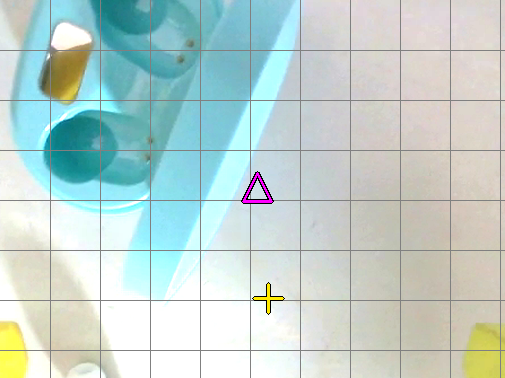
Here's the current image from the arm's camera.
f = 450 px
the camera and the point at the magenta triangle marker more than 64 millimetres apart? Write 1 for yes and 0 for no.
1
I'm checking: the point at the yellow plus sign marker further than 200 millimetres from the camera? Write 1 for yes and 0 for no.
0
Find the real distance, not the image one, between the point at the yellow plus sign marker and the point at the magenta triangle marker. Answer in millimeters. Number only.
32
